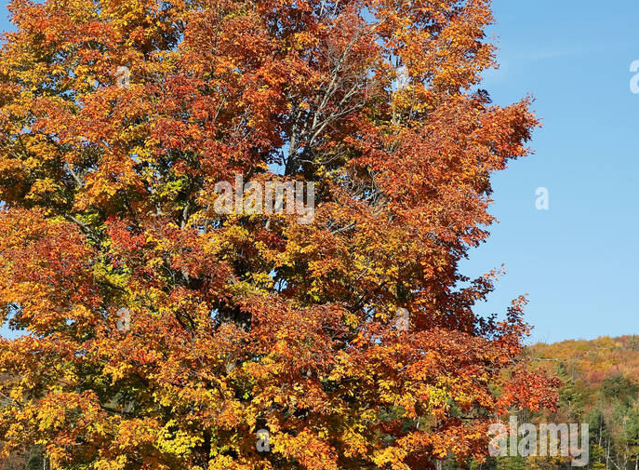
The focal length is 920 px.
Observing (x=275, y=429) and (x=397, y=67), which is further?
(x=397, y=67)

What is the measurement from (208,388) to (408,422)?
565 cm

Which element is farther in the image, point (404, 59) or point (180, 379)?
point (404, 59)

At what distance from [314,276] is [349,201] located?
1.97 metres

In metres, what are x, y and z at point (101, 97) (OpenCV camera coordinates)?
(-5.27, -3.33, 22.13)

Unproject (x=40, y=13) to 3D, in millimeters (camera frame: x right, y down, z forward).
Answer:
(-7404, -5879, 24181)

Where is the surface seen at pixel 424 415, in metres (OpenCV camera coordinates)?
(2.57, 4.43, 22.83)

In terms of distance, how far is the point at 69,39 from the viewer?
23.8 meters

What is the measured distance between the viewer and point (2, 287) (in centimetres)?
2121

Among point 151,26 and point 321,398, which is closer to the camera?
point 321,398

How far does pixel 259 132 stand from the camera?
74.8 feet

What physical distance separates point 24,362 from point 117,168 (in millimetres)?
5206

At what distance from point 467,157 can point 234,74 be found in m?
6.14

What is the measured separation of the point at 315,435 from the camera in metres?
21.1

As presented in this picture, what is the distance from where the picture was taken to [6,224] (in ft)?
74.7

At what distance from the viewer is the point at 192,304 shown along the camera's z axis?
70.6ft

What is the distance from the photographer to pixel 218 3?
23.4 meters

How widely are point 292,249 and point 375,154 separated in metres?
3.67

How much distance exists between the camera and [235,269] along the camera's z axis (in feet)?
80.3

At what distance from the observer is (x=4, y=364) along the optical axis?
22038 millimetres

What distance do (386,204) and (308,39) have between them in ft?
16.2
